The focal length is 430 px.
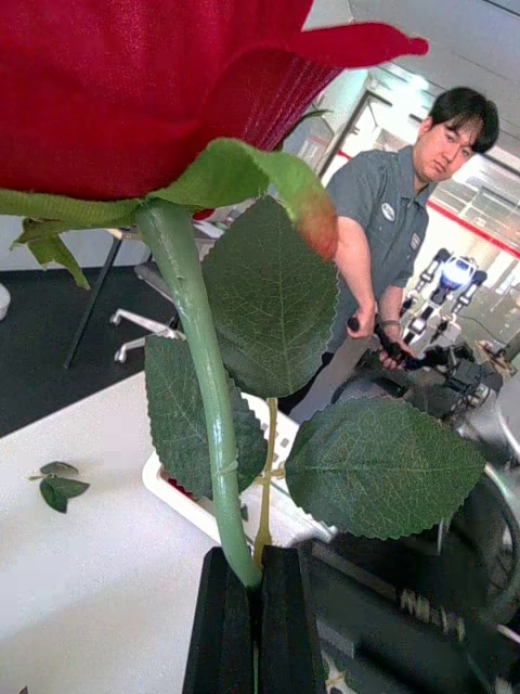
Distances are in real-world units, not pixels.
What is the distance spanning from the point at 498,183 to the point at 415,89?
1.308 m

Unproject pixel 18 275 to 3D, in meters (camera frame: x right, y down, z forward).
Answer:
(-1.400, -0.419, 2.475)

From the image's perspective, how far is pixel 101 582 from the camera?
1.641 feet

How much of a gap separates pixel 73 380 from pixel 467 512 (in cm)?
200.8

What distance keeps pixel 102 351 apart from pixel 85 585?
193.5cm

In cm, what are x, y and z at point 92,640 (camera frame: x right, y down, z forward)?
(-17.5, 31.1, 44.5)

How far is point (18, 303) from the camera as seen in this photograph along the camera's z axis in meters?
2.254

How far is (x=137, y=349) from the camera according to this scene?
2.466 m

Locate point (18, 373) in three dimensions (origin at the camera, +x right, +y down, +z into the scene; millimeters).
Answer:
(-1037, 114, 1834)

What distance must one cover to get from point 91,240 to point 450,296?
131.46 inches

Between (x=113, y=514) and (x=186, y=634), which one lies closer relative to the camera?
(x=186, y=634)

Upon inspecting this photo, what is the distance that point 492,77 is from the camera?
3503mm

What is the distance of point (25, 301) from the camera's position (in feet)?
7.527

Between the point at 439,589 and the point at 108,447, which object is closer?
the point at 439,589

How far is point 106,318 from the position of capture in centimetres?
260.2

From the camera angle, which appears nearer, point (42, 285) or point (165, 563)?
point (165, 563)

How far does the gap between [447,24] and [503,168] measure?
1.600m

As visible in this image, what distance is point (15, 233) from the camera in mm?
2264

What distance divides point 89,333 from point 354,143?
12.179 ft

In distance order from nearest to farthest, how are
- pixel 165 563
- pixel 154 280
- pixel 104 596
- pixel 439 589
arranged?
pixel 439 589, pixel 104 596, pixel 165 563, pixel 154 280

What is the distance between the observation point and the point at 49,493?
1.823 feet

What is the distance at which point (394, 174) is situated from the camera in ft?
3.959

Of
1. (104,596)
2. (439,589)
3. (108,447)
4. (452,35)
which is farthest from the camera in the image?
(452,35)
